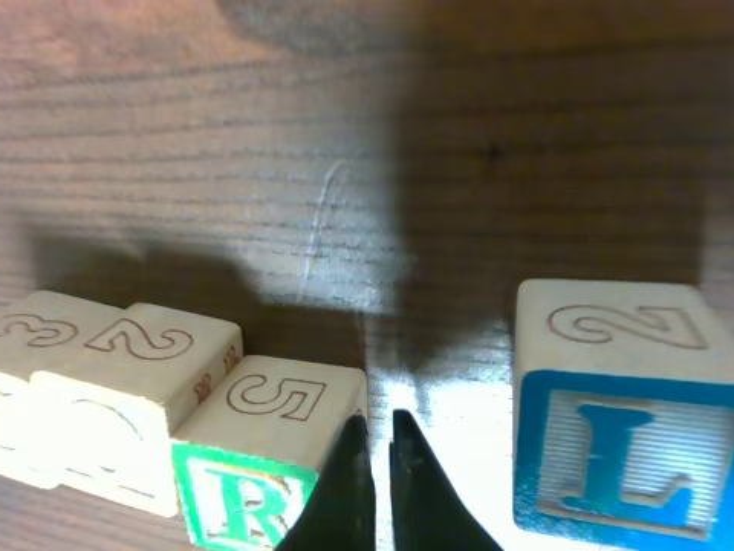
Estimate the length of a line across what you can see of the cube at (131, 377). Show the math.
True span ≈ 4.1 cm
Edge pixels: (84, 491), (160, 308)
Apparent span = √((160 - 84)² + (491 - 308)²) = 198 px
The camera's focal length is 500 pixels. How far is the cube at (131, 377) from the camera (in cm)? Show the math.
Distance = focal length · true span / apparent span = 500 · 4.1 / 198 = 10.4 cm
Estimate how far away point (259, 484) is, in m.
0.09
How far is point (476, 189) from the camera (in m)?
0.09
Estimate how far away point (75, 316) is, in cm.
11.5
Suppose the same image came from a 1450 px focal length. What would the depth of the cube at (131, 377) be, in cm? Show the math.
Distance = focal length · true span / apparent span = 1450 · 4.1 / 198 = 30.0 cm
